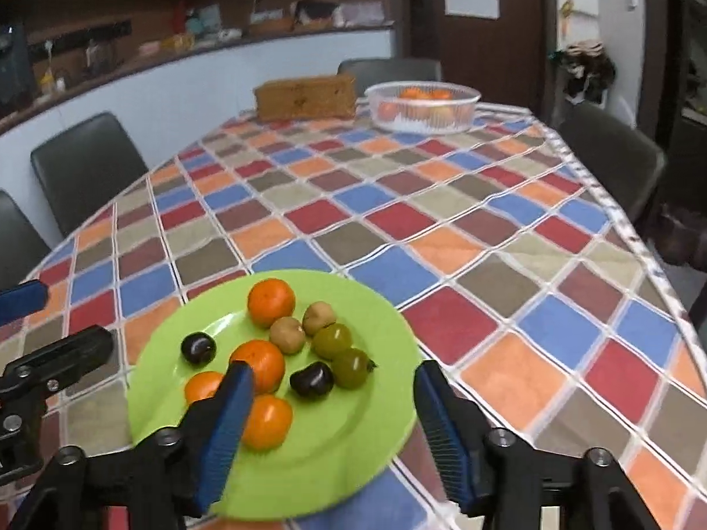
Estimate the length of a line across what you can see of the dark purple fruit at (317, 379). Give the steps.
Actual span ≈ 2.8 cm
Endpoints: (295, 391), (332, 372)
Span in the image = sqrt((332 - 295)^2 + (391 - 372)^2) = 42 px
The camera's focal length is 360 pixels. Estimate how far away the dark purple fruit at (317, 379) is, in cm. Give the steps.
Depth = focal length * actual span / span in the image = 360 * 2.8 / 42 = 24.0 cm
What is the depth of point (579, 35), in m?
1.364
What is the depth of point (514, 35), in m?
1.651
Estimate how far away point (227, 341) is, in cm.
28.6
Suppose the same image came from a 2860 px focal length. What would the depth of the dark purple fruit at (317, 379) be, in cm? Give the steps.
Depth = focal length * actual span / span in the image = 2860 * 2.8 / 42 = 190.7 cm
